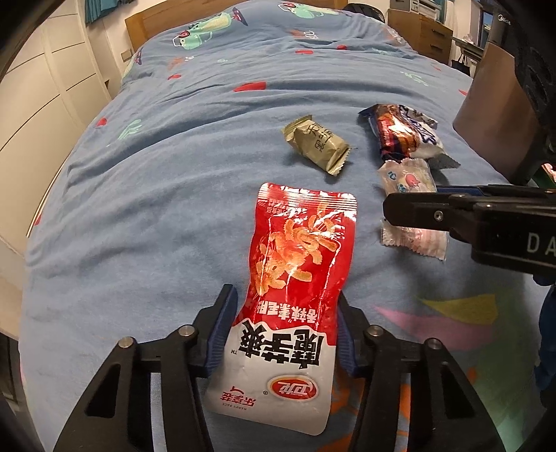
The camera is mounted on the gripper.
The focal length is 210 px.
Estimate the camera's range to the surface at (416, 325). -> Its depth is about 8.8 cm.
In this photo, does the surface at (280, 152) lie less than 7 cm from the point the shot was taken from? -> No
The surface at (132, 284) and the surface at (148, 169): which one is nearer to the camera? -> the surface at (132, 284)
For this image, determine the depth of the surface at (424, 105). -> Its depth is about 20.8 cm.
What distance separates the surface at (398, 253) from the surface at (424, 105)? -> It's about 25.8 cm.
